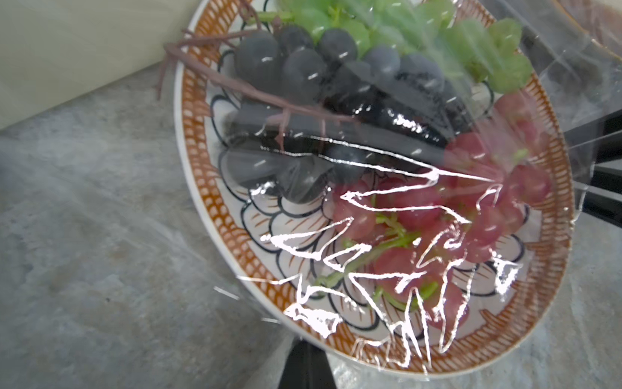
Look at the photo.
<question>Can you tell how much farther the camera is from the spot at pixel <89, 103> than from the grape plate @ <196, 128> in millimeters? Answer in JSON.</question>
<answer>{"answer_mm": 28}</answer>
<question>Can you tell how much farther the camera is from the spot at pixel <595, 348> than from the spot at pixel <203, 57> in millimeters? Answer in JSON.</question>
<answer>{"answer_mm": 69}</answer>
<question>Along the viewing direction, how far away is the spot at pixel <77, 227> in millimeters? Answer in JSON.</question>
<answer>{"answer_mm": 102}</answer>
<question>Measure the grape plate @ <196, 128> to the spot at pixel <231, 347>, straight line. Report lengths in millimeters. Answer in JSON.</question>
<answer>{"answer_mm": 85}</answer>
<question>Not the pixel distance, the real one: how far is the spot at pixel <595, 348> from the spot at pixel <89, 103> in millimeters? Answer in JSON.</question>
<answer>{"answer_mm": 322}</answer>
